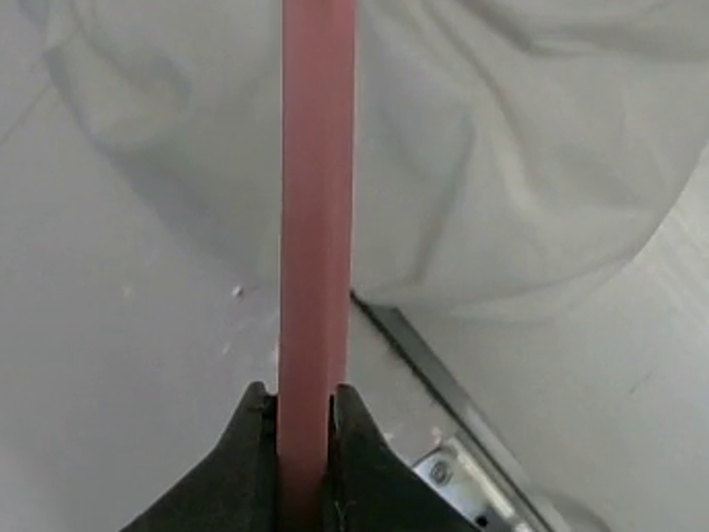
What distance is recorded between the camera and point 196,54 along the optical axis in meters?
0.356

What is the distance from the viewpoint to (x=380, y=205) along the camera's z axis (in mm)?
379

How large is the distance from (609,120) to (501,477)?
0.175 meters

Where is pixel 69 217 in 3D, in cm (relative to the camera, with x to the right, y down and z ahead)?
(-16.0, -2.7, 44.6)

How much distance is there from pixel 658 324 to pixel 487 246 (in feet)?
0.282

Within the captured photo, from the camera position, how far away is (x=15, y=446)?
18.33 inches

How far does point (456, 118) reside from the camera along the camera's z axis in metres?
0.349

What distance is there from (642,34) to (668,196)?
0.241 feet

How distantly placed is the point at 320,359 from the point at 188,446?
34.7cm

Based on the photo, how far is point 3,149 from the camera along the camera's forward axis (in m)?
0.455

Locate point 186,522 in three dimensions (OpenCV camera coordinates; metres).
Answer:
(-0.017, 0.027, 0.083)

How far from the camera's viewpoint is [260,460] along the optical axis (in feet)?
0.340

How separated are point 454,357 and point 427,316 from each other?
0.078 ft

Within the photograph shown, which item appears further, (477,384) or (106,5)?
(477,384)

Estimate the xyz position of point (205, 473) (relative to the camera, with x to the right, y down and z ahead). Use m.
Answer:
(-0.018, 0.026, 0.099)

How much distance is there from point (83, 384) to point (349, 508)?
396 millimetres

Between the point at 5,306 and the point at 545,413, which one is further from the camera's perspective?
the point at 5,306

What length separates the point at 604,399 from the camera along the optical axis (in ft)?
1.252

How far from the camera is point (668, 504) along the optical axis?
37.7cm

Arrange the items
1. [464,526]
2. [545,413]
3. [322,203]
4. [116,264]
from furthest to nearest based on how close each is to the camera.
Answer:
1. [116,264]
2. [545,413]
3. [322,203]
4. [464,526]

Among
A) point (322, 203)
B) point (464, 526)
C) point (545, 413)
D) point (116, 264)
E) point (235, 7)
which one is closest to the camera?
point (464, 526)

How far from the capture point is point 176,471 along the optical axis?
0.439m
